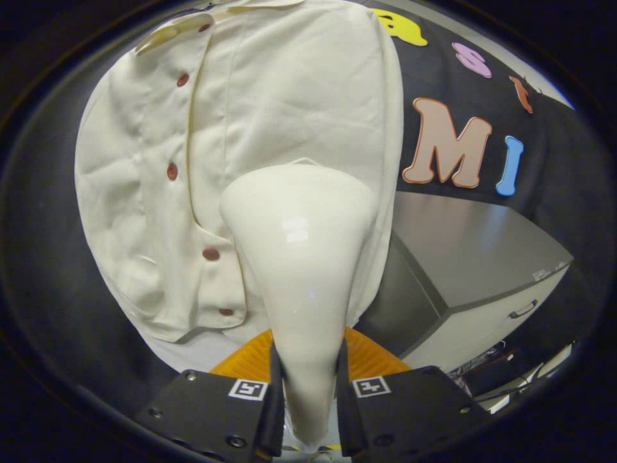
is the spot at 205,137 closer than 8.1 inches to the camera
Write 1 for yes and 0 for no.
Answer: 1
distance camera the spot at 143,179
Give it in inches.
Answer: 5.1 inches
Which has the lower depth value, the spot at 214,378 or the spot at 144,272?
Answer: the spot at 214,378
